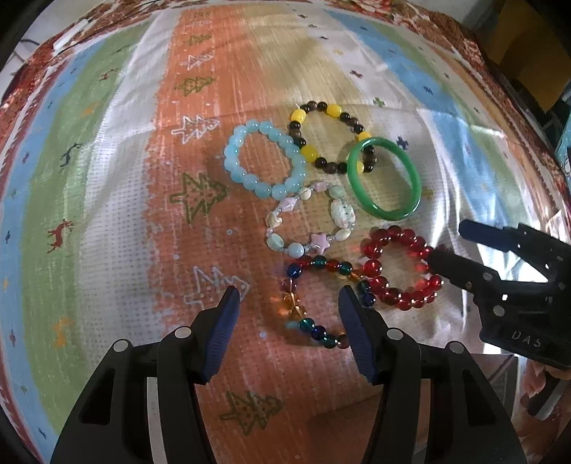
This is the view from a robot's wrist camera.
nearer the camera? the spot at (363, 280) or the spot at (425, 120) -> spot at (363, 280)
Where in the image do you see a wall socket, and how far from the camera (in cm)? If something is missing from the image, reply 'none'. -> none
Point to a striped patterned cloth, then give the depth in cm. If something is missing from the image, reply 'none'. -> (104, 200), 12.9 centimetres
